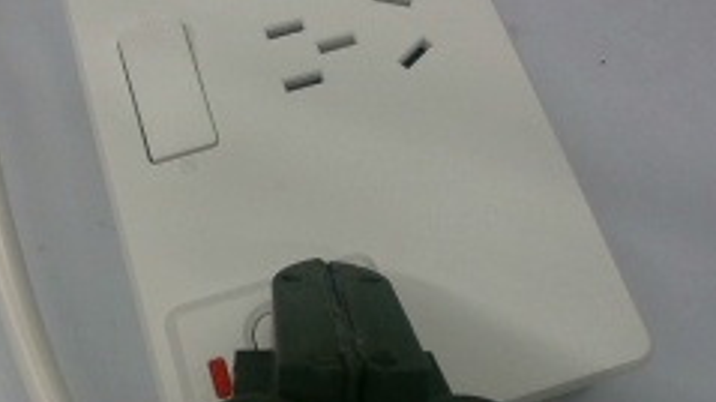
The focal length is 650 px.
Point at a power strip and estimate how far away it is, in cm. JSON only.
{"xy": [319, 121], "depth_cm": 12.4}
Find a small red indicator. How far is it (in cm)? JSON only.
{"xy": [220, 370], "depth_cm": 10.8}
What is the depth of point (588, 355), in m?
0.110
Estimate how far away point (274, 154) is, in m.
0.123
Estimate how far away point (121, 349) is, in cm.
13.8
